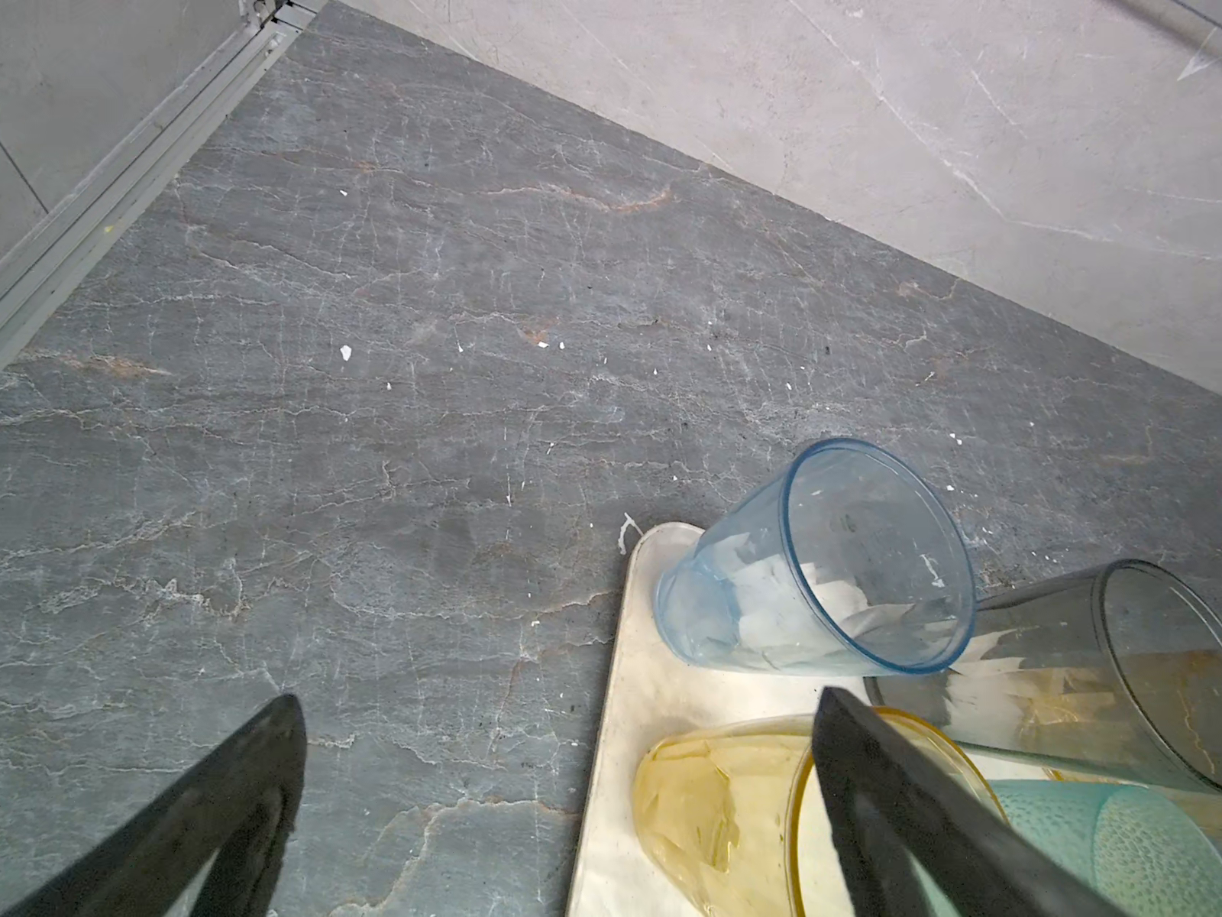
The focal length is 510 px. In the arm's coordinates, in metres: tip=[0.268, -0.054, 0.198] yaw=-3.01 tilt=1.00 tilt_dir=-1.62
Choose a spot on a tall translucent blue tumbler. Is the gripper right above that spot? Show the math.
Tall translucent blue tumbler: pixel (774, 600)
Going straight down, the gripper lands at: (456, 741)
Gap right in the picture ≈ 0.101 m
Gap up in the picture ≈ 0.040 m
Picture right, in the arm's axes = (cos(yaw), sin(yaw)) = (cos(-3.01), sin(-3.01)) = (-0.991, -0.131)
Picture up, in the arm's axes = (-sin(yaw), cos(yaw)) = (0.131, -0.991)
Move = gap right × picture right + gap up × picture up = 0.101 × (-0.991, -0.131) + 0.040 × (0.131, -0.991) = (-0.095, -0.053) m
Target = tip + move = (0.268, -0.054) + (-0.095, -0.053) = (0.173, -0.107) m
Distance to move = √((-0.095)² + (-0.053)²) = 0.109 m
Lined up (within 0.02 m)? 0.109 ≥ 0.02, so no
